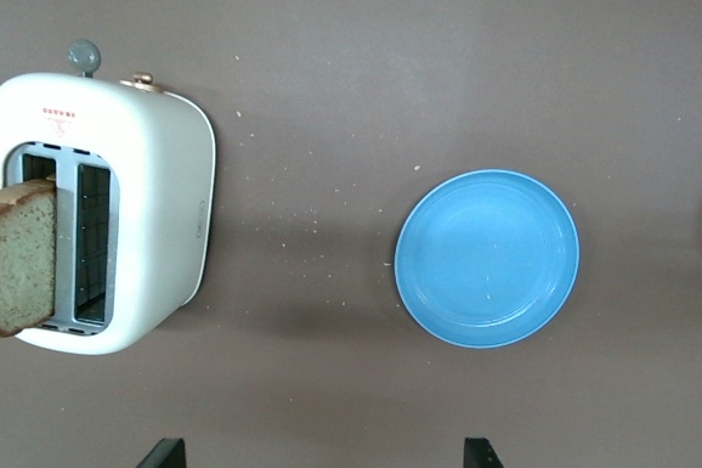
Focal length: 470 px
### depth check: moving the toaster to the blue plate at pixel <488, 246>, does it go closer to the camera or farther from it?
farther

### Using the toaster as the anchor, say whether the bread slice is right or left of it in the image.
left

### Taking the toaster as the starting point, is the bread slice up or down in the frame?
down

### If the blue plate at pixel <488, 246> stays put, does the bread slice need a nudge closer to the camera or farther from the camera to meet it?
farther

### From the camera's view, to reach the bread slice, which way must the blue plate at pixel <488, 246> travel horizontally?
left

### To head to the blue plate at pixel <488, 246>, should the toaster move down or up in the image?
down

